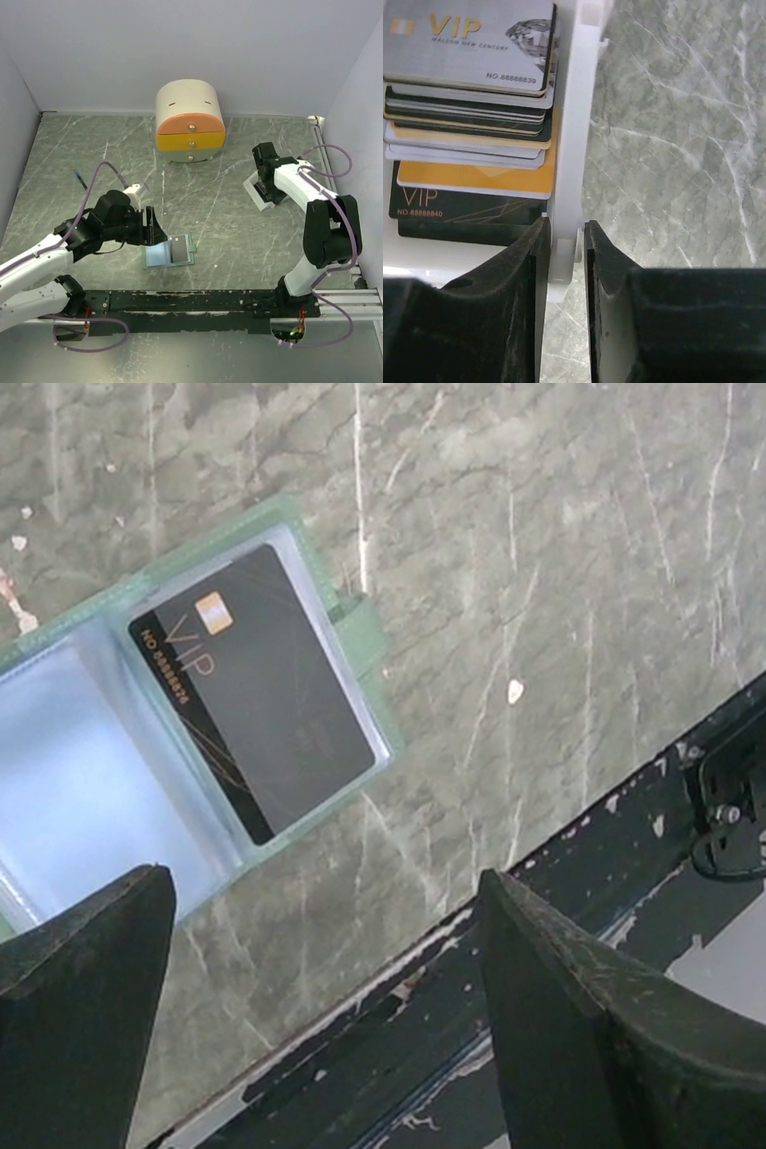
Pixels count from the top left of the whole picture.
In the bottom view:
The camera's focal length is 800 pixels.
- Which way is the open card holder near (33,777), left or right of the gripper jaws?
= left
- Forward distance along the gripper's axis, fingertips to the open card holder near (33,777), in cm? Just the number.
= 6.8
